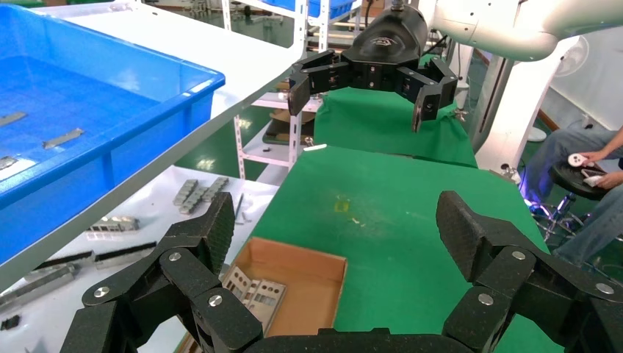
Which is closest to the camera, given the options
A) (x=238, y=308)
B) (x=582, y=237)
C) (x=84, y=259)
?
(x=238, y=308)

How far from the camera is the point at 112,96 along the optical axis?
1.455 ft

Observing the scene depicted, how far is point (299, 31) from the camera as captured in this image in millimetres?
766

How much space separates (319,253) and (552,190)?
2.195 m

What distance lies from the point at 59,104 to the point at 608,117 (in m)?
3.451

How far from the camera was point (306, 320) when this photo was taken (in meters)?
0.494

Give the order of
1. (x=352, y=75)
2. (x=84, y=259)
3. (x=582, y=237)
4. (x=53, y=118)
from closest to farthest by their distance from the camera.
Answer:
(x=352, y=75)
(x=53, y=118)
(x=84, y=259)
(x=582, y=237)

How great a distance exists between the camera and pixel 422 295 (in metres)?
0.551

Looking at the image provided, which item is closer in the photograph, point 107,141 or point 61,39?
point 107,141

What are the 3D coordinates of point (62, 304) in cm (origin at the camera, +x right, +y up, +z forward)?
(-49.6, -24.6, 63.0)

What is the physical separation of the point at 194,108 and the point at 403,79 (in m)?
0.250

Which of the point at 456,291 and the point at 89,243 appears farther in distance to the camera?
the point at 89,243

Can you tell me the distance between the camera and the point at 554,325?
0.323ft

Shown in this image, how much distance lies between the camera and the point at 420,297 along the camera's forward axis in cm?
54.7

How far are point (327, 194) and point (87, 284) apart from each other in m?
0.556

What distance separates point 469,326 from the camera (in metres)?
0.075

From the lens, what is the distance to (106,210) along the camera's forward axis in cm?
30.7

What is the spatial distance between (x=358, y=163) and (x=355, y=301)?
458 millimetres

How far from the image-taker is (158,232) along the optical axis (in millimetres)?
804

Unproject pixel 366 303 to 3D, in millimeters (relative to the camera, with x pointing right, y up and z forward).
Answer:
(90, -205, 532)

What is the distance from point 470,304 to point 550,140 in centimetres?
233.2

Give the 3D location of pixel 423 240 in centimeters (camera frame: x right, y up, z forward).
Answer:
(23.1, -12.4, 66.2)

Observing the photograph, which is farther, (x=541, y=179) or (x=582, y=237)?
(x=541, y=179)
